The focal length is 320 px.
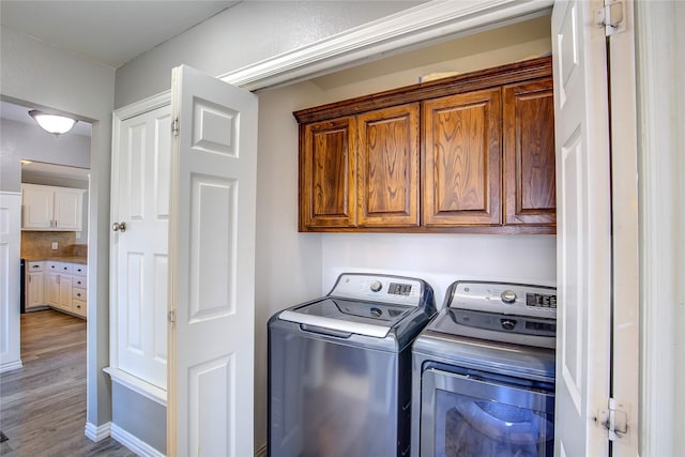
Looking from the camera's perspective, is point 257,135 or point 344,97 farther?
point 344,97

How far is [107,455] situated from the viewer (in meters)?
1.92

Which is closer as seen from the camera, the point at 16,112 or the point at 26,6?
the point at 26,6

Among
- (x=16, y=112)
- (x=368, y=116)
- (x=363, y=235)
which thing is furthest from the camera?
(x=16, y=112)

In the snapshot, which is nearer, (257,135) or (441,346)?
(441,346)

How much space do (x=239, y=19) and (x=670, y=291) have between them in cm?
178

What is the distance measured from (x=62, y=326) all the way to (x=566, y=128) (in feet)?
19.3

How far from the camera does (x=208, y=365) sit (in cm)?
135

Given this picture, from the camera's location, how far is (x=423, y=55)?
6.34 feet

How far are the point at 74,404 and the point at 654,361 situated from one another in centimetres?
341

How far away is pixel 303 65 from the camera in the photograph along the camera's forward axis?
4.32ft

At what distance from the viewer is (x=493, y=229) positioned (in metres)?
1.51

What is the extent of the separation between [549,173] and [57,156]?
460cm

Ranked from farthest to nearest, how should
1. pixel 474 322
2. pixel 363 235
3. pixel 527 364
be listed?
pixel 363 235 > pixel 474 322 > pixel 527 364

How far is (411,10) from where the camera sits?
107 centimetres

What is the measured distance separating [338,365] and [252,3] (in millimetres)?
1687

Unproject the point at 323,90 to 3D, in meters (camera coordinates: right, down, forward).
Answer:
(-0.13, -0.99, 2.31)

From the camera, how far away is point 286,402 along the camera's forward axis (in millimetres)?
1637

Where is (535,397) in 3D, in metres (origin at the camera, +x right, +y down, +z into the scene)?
(0.67, 0.58, 1.11)

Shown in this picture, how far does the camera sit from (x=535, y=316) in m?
1.54

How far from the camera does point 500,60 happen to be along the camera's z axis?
1763 millimetres

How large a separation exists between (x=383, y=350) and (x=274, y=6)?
60.6 inches

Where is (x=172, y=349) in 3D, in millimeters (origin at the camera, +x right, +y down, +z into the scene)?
(-647, 461, 1231)
